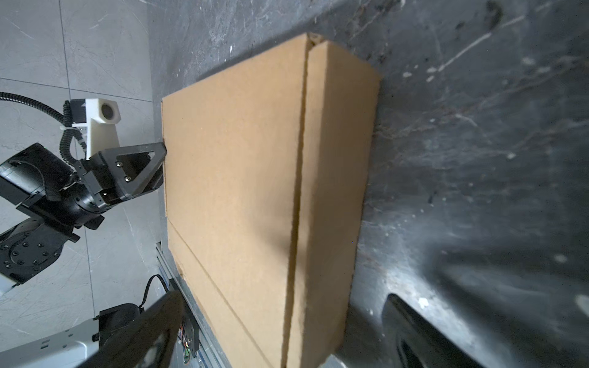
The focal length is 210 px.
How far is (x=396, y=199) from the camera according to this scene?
0.364 ft

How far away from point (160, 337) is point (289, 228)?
0.209 ft

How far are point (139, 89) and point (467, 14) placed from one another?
779mm

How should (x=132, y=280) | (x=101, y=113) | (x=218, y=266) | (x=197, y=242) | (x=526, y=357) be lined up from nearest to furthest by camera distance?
1. (x=526, y=357)
2. (x=218, y=266)
3. (x=197, y=242)
4. (x=101, y=113)
5. (x=132, y=280)

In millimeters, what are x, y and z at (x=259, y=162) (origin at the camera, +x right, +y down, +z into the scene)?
(-12, -11, 113)

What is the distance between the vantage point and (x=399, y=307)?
79 mm

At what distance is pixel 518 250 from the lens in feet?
0.26

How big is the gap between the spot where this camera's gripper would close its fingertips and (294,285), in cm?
1.2

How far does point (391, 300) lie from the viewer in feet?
0.28

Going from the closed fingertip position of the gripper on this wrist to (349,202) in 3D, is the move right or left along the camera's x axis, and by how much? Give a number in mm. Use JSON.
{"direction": "right", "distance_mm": 38}

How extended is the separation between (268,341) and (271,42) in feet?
0.68

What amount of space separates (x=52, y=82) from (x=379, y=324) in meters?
0.81

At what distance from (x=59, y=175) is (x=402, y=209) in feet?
1.38

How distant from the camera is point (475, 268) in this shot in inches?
3.49

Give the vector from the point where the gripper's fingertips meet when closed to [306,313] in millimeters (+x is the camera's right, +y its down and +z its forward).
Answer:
(14, 9, 8)

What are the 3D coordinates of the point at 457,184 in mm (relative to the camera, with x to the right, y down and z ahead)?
(78, 0, 91)

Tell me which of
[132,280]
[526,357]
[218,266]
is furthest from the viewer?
[132,280]

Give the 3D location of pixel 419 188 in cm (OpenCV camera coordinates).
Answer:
(6.9, 0.2, 10.2)

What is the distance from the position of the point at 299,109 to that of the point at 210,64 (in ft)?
0.80

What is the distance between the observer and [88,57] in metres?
0.56

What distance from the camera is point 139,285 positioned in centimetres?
70.0

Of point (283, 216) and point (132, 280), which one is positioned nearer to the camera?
point (283, 216)

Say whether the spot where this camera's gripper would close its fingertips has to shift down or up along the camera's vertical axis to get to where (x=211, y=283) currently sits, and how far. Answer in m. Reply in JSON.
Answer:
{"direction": "down", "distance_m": 0.032}

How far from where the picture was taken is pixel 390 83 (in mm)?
109

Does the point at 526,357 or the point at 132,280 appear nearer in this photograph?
the point at 526,357

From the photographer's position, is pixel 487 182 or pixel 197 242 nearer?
pixel 487 182

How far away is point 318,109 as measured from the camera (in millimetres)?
84
